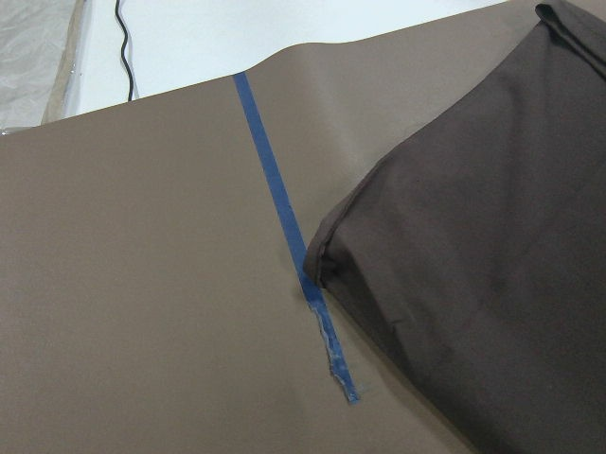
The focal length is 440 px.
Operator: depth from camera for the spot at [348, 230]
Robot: 10.4 inches.
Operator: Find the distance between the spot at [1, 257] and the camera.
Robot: 11.3 inches.
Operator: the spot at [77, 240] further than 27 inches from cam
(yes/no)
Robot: No.
